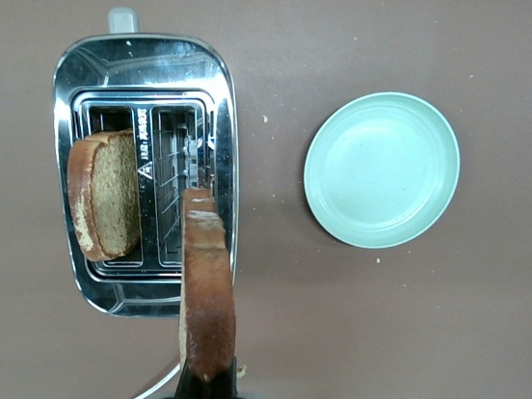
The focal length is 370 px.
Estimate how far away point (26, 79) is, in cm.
46.2
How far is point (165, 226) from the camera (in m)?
0.343
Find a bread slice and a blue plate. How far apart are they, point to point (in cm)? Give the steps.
Bread slice: pixel (102, 180), depth: about 29.1 cm
Blue plate: pixel (381, 175), depth: about 49.2 cm
Difference across the image: about 29.9 cm
Depth difference = 49.2 - 29.1 = 20.1 cm
Straight-line distance = sqrt(difference across the image^2 + depth difference^2) = sqrt(29.9^2 + 20.1^2) = 36.0 cm
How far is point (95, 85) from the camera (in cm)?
29.4
